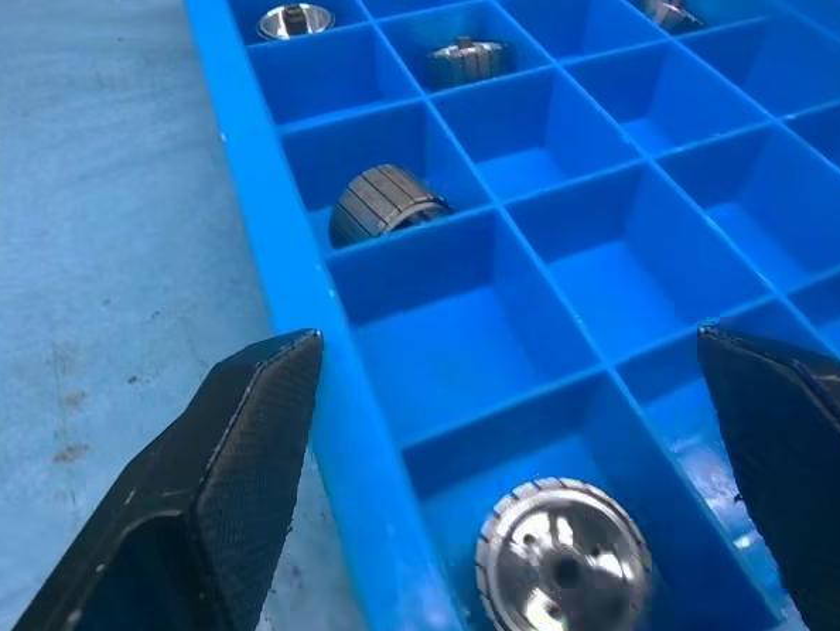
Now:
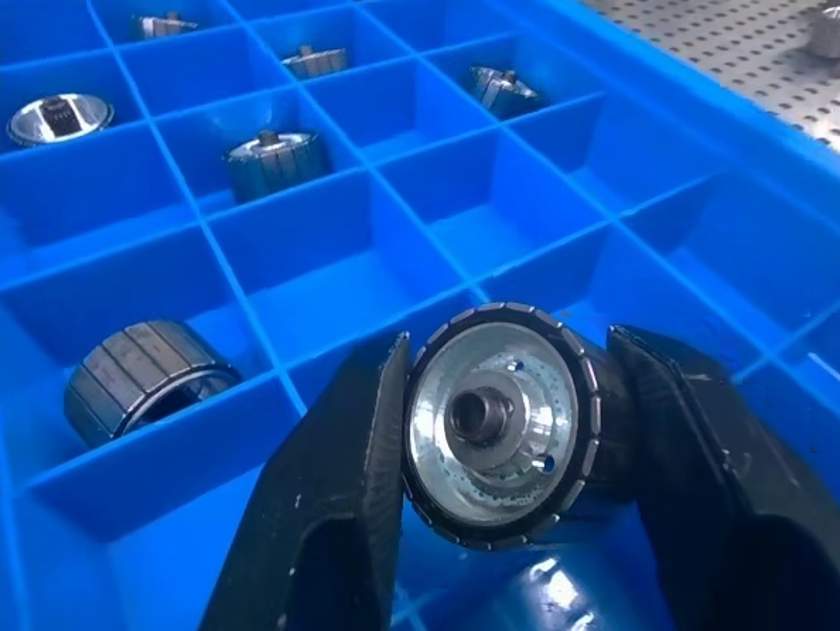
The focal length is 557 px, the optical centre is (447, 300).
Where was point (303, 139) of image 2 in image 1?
[493, 46]
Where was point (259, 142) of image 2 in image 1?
[457, 46]
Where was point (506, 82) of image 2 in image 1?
[674, 7]
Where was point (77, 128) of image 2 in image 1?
[305, 31]
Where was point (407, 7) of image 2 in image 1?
out of view
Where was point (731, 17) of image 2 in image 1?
out of view
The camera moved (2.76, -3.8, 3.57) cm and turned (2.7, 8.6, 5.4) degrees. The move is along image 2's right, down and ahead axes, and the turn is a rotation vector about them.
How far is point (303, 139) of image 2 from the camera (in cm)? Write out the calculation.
In image 1: (493, 46)
Lens distortion: small
Corrected for the turn = (493, 46) rotated by (-2.7, -8.6, -5.4) degrees = (387, 77)
Disparity in x = 387 - 303 = 84 px
Pixels from centre = 387 - 447 = -60 px
Depth = (focal length × move right - pixels from centre × move ahead) / disparity = (557 × 2.76 - (-60) × 3.57) / 84 = (1537.32 - (-214.2)) / 84 = 1751.52 / 84 = 20.9 cm
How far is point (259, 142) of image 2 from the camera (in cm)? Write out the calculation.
In image 1: (457, 46)
Lens distortion: small
Corrected for the turn = (457, 46) rotated by (-2.7, -8.6, -5.4) degrees = (351, 78)
Disparity in x = 351 - 259 = 92 px
Pixels from centre = 351 - 447 = -96 px
Depth = (focal length × move right - pixels from centre × move ahead) / disparity = (557 × 2.76 - (-96) × 3.57) / 92 = (1537.32 - (-342.72)) / 92 = 1880.04 / 92 = 20.4 cm
